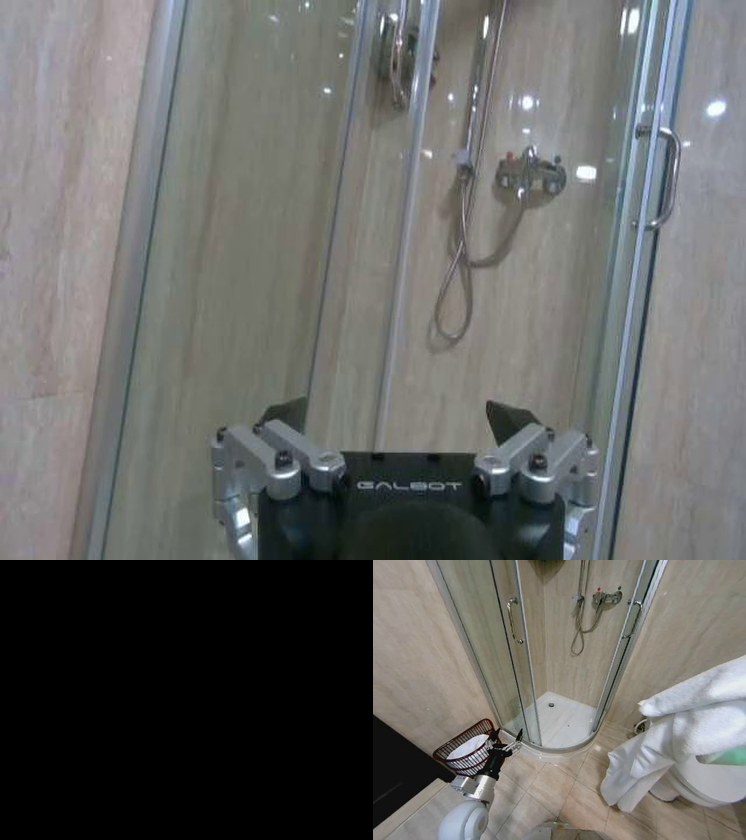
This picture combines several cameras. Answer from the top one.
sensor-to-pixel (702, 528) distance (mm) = 1005
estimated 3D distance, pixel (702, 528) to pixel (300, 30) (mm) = 1441
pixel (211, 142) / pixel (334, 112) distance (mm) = 525
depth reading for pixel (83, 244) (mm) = 586
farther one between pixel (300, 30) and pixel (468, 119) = pixel (468, 119)
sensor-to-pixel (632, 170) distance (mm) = 816
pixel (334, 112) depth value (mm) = 1207
